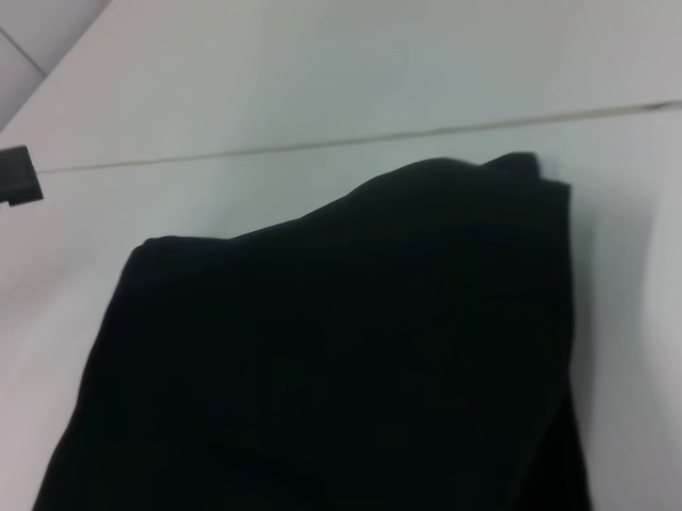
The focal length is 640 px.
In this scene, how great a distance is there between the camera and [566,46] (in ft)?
1.20

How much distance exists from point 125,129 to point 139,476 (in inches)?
15.16

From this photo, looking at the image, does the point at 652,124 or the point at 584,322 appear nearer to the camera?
the point at 584,322

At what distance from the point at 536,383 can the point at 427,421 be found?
0.140 ft

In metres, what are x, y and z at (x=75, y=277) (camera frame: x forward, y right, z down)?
(0.464, -0.194, 0.014)

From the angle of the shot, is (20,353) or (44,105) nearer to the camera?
(20,353)

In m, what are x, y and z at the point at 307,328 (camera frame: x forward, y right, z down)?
(0.290, -0.018, 0.032)

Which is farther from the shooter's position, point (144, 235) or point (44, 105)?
point (44, 105)

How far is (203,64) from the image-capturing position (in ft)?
1.95

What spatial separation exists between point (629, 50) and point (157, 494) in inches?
12.41

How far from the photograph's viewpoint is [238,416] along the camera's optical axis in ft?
0.91

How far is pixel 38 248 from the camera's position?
1.712ft

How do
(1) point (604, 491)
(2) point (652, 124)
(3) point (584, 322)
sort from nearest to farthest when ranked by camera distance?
(1) point (604, 491) < (3) point (584, 322) < (2) point (652, 124)

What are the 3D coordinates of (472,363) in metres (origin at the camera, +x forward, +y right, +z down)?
(0.250, 0.048, 0.041)

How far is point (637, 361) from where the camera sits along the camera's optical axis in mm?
237

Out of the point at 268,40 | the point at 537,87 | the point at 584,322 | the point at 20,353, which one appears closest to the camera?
the point at 584,322

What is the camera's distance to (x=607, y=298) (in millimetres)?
258

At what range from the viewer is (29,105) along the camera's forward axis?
2.490 ft

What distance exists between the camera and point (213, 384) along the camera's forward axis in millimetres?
295

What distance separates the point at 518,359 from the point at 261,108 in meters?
0.32

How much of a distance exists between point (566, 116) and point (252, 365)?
0.20 metres

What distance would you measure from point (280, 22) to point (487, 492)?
46.2 centimetres

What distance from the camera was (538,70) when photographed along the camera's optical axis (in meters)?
0.36
